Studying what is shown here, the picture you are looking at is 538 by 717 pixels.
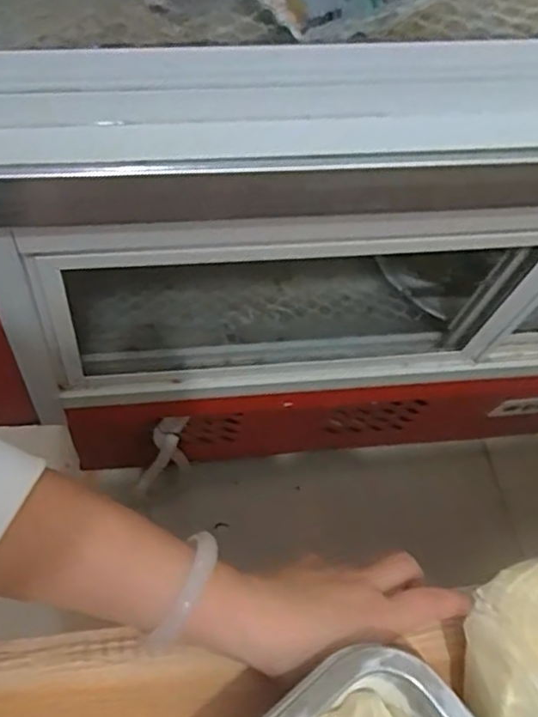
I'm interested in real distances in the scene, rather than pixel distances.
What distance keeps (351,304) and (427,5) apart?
37.9cm

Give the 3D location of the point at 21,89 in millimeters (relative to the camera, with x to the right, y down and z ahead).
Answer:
(-143, -155, 364)

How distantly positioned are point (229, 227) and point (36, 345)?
26.4 cm

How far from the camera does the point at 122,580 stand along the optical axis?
327 millimetres

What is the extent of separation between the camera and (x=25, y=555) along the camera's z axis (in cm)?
31.2

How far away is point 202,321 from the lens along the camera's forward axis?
0.75 metres

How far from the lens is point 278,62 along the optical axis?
382mm

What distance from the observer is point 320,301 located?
78.0cm

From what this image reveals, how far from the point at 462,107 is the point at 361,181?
7.4 centimetres

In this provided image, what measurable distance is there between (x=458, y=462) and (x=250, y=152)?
36.87 inches

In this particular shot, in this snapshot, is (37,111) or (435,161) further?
(435,161)

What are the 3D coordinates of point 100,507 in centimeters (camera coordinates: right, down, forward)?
(-8.9, 7.9, 33.6)

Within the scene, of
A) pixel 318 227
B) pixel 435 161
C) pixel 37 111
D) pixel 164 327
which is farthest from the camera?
pixel 164 327

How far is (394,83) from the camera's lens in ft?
1.31

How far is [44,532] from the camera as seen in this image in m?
0.32

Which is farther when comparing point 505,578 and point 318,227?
point 318,227

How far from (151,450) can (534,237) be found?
2.147 ft

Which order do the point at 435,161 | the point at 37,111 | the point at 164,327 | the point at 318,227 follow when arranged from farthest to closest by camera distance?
the point at 164,327 → the point at 318,227 → the point at 435,161 → the point at 37,111

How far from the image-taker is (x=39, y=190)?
1.224 feet

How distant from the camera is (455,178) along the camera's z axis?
422 mm

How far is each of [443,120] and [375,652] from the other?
305 mm

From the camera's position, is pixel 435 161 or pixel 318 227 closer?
pixel 435 161

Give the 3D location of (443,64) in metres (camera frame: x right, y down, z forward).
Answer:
(0.100, -0.172, 0.400)
